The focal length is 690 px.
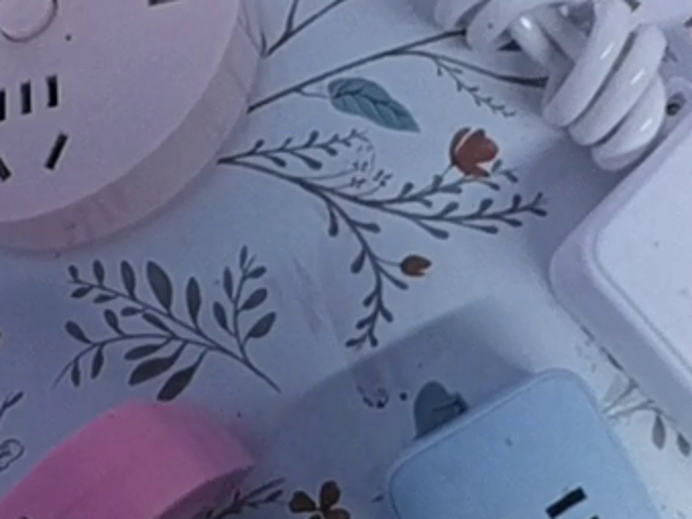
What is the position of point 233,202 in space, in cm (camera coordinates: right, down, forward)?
(-2.6, -1.3, 15.9)

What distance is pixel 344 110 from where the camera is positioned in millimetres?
162

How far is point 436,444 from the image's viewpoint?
0.12 metres

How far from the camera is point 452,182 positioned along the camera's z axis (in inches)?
6.21

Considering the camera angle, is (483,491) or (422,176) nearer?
(483,491)

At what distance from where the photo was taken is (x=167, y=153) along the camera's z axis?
13.7 cm

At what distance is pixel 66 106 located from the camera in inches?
5.27

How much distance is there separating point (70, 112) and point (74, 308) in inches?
1.87

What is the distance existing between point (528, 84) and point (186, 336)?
101 mm

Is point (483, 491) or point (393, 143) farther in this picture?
point (393, 143)

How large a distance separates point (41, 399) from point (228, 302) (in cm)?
5.1

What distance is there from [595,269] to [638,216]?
1.4 centimetres

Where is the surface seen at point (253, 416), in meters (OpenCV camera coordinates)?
(-0.020, 0.034, 0.149)

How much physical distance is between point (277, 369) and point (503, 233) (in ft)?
0.19

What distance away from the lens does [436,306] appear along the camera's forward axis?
0.15 metres

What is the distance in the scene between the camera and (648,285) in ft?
0.40

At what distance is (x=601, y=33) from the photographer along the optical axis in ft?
0.43

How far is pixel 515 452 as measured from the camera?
11.9 centimetres

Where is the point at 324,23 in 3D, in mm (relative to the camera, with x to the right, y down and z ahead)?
(-5, -59, 167)

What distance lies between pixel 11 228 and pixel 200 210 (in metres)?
0.04
